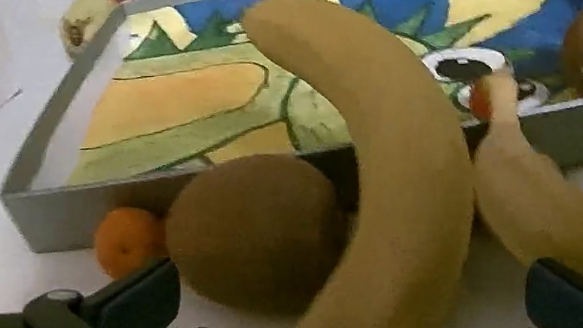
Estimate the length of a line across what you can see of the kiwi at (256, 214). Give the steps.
Physical size: about 5.4 cm
Opposite edges: (256, 155), (256, 311)
Apparent size = 311 - 155 = 156 px
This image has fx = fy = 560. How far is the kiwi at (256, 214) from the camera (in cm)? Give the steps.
Distance from the camera = focal length * physical size / apparent size = 560 * 5.4 / 156 = 19.4 cm
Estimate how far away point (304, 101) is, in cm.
31.0
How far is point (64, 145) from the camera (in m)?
0.282
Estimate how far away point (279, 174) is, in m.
0.188
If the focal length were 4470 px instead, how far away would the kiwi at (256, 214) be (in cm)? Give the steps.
Distance from the camera = focal length * physical size / apparent size = 4470 * 5.4 / 156 = 154.7 cm
